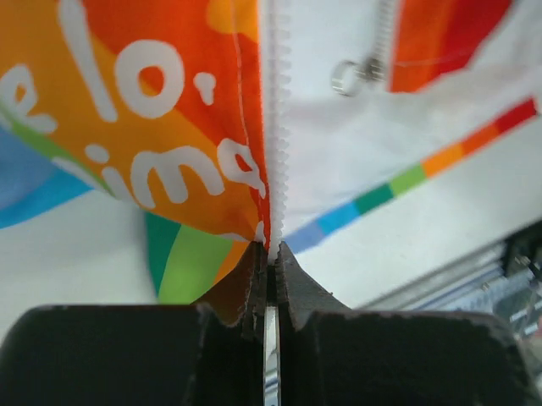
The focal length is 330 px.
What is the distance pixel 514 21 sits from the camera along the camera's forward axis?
23.5cm

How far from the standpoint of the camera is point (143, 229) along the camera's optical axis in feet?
0.704

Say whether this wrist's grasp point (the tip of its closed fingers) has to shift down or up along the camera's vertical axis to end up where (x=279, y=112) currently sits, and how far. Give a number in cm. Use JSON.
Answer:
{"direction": "up", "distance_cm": 7.2}

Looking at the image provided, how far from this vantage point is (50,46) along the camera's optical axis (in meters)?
0.145

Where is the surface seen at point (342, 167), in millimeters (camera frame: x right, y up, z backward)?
(52, 28, -241)

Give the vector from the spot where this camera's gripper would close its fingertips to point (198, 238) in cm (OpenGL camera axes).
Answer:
(-4.7, -0.3, -6.5)

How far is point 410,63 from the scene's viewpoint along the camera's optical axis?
208mm

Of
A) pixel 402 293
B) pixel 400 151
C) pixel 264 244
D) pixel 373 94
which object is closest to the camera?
pixel 264 244

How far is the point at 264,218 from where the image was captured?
14.9 centimetres

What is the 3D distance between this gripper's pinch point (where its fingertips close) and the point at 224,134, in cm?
6.5

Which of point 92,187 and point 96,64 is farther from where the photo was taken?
point 92,187

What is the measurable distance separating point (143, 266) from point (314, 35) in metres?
0.182

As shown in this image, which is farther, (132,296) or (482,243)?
(482,243)

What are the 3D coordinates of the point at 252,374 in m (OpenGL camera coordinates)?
(-0.003, -0.031, -0.061)

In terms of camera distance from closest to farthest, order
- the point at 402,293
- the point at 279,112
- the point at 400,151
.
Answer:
1. the point at 279,112
2. the point at 400,151
3. the point at 402,293

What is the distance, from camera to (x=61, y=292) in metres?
0.216

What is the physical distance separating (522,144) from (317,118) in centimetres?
22.9

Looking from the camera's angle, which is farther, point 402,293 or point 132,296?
point 402,293

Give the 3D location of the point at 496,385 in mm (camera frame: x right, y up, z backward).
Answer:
(20, -16, -29)

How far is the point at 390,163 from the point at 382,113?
4.5 centimetres

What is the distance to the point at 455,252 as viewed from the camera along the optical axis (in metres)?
0.355

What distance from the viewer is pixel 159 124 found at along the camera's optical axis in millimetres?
170

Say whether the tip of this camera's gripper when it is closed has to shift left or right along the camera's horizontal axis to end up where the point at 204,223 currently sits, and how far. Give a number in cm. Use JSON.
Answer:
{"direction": "left", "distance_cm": 3.7}

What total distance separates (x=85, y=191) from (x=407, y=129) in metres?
0.222

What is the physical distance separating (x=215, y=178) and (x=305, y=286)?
100mm

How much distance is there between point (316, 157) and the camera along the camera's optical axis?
22.4 centimetres

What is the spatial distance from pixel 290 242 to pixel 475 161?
18.4cm
